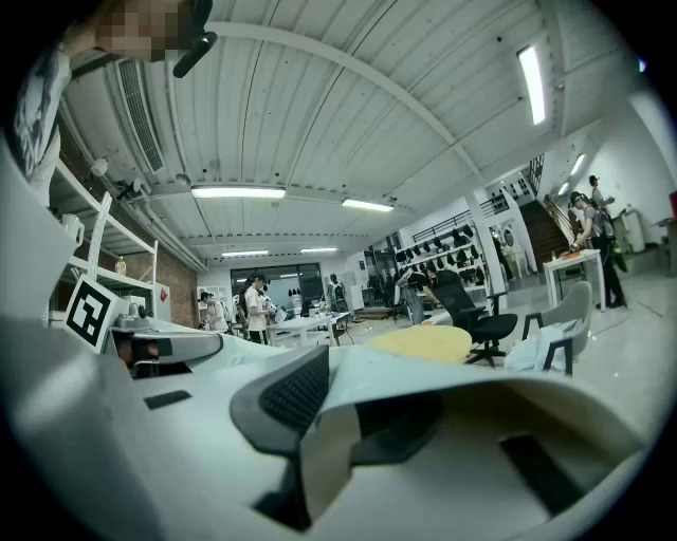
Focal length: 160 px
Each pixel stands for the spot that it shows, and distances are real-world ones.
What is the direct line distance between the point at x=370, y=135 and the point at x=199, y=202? About 2.89 m.
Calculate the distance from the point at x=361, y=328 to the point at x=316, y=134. About 4.31 m.
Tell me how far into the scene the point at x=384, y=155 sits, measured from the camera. About 2.09 m.
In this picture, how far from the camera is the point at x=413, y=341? About 0.78 m.
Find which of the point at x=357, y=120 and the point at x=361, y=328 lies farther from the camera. The point at x=361, y=328.
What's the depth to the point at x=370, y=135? About 1.70 m.
